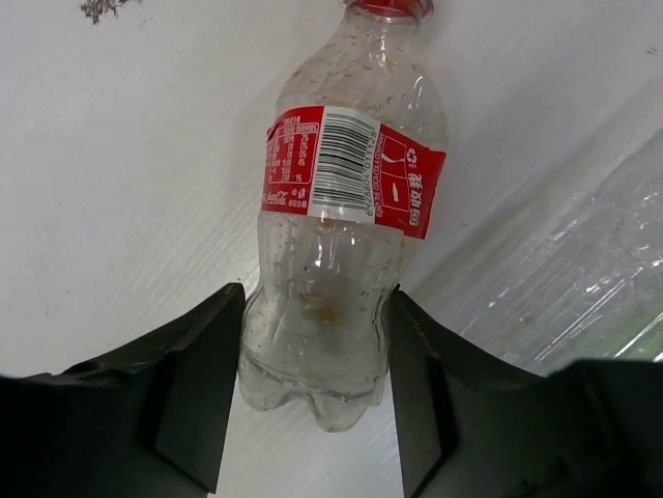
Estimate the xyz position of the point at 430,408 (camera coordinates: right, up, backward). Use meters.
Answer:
(0.020, -0.031, -0.081)

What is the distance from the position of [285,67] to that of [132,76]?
0.231ft

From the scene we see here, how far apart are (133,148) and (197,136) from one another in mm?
31

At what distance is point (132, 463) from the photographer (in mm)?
68

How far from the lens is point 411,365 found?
100mm

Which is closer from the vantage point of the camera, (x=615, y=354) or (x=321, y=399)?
(x=321, y=399)

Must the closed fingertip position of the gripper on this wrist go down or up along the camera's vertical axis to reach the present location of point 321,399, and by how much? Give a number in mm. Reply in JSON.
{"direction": "down", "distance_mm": 34}

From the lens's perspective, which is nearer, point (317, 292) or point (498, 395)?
point (498, 395)

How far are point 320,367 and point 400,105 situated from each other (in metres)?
0.089

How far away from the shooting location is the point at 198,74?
0.589 ft

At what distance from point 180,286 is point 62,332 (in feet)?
0.211

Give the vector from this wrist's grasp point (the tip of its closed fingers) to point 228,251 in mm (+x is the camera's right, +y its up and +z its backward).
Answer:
(-41, 17, -35)

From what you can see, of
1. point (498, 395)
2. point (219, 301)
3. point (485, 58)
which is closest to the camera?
point (498, 395)

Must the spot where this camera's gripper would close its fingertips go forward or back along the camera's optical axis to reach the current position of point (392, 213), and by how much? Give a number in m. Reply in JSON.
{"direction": "back", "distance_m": 0.021}

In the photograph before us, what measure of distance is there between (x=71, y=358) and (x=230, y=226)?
0.102m

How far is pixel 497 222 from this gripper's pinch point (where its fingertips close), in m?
0.086

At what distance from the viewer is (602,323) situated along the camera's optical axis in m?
0.172

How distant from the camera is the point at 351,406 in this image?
14.2cm

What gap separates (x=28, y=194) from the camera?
191 mm

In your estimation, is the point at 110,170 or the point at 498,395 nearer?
the point at 498,395

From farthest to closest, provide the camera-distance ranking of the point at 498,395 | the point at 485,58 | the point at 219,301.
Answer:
the point at 485,58 > the point at 219,301 > the point at 498,395

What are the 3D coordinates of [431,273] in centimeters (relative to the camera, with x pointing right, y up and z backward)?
(4.3, -0.9, -17.7)

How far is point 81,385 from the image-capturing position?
54 mm

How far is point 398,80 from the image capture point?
0.132 metres

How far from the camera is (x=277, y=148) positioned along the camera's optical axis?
0.432ft

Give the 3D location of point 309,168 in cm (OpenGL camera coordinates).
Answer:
(-0.7, 2.6, -12.4)

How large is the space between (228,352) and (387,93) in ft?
0.311
